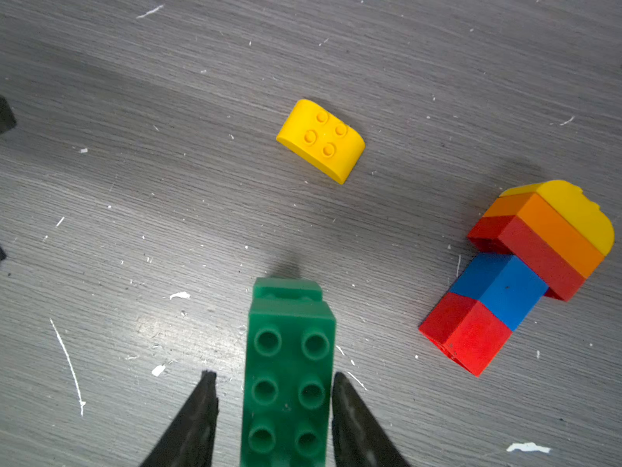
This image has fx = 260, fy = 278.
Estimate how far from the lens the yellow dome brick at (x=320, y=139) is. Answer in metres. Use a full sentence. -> From the lens, the yellow dome brick at (x=320, y=139) is about 0.189 m away.
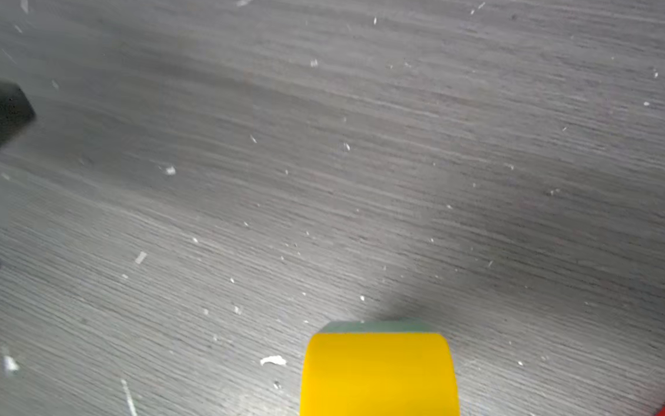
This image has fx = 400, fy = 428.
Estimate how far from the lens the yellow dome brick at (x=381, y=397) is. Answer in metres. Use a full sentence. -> From the lens, the yellow dome brick at (x=381, y=397) is about 0.075 m away.
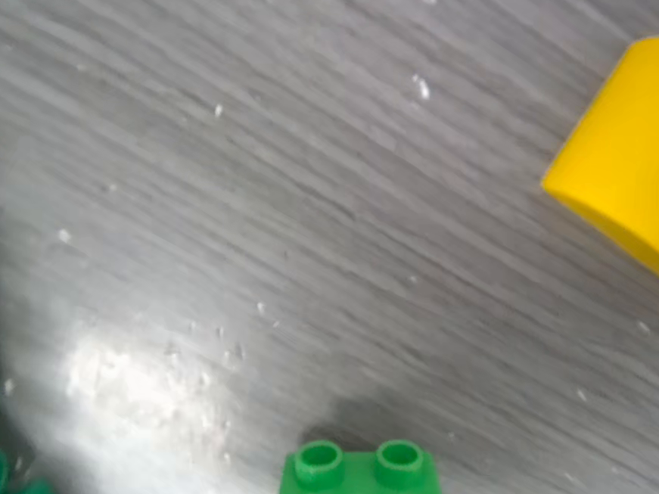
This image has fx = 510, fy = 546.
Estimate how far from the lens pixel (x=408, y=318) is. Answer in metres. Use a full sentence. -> From the lens, pixel (x=408, y=318) is about 0.106 m away.
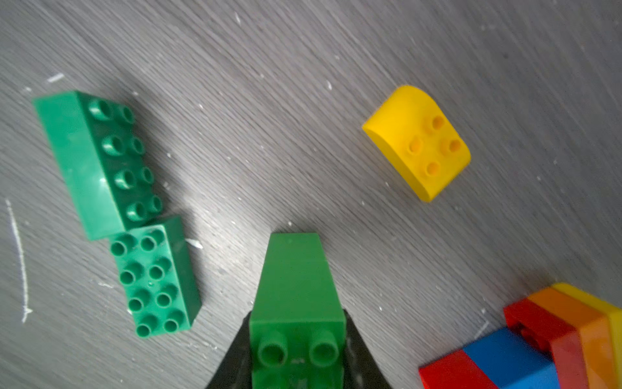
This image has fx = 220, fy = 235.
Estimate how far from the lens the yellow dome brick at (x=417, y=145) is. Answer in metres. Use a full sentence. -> From the lens, the yellow dome brick at (x=417, y=145) is about 0.118 m away.
